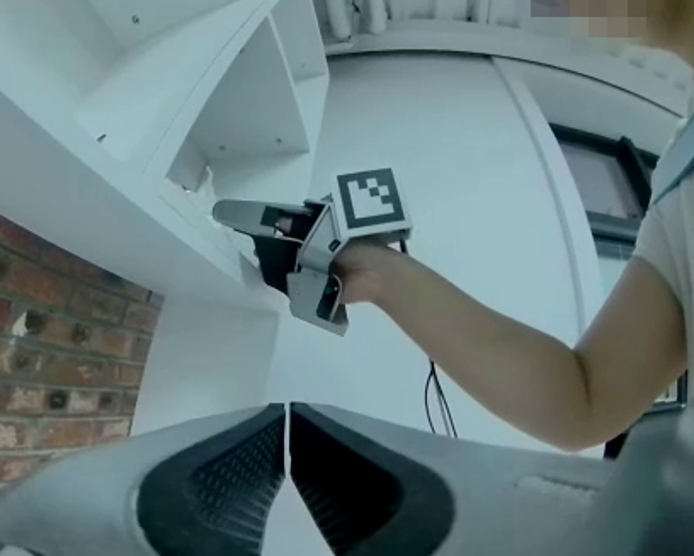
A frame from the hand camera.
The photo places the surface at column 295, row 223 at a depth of 9.2 inches.
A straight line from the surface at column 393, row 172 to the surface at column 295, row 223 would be 4.0 inches long.
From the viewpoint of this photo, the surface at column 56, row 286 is 9.2 inches away.
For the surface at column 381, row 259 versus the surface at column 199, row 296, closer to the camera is the surface at column 381, row 259.
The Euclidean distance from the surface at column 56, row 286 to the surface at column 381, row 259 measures 18.0 inches.
